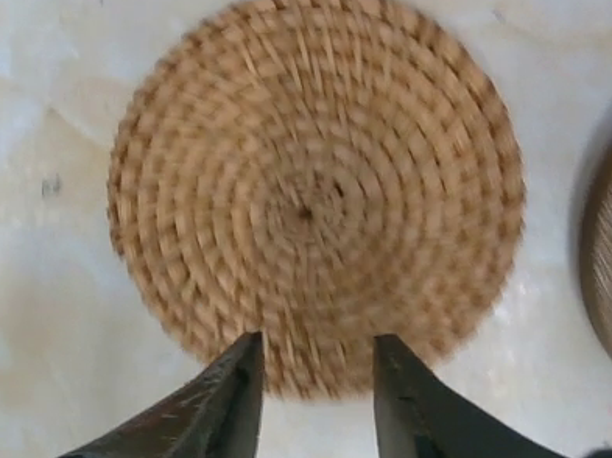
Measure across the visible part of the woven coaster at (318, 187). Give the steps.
Actual size ≈ 10.5 cm
Edges: (140, 291), (495, 92)
Size in the image = √((495 − 140)² + (291 − 92)²) = 407 px
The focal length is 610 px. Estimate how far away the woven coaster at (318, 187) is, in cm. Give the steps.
Depth = focal length × actual size / size in the image = 610 × 10.5 / 407 = 15.7 cm
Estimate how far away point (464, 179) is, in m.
0.154
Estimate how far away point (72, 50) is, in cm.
15.5
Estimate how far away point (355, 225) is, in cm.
15.8
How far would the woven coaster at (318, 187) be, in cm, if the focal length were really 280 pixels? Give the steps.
Depth = focal length × actual size / size in the image = 280 × 10.5 / 407 = 7.2 cm
